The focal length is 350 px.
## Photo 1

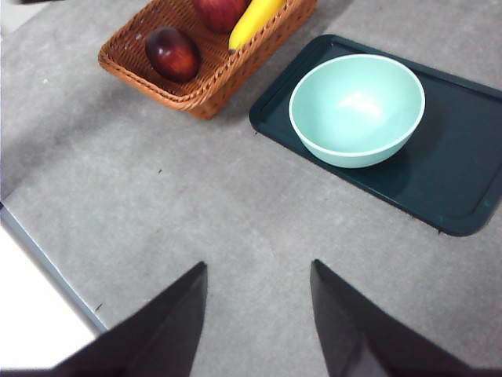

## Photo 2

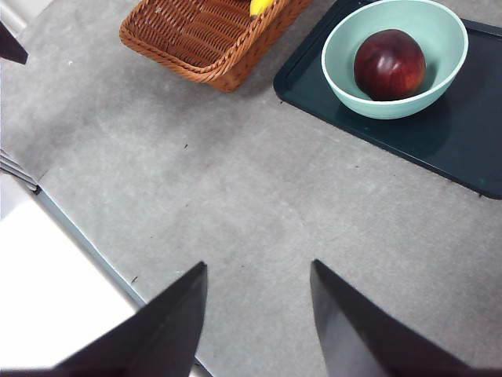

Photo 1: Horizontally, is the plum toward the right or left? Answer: Left.
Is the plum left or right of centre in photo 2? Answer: Right.
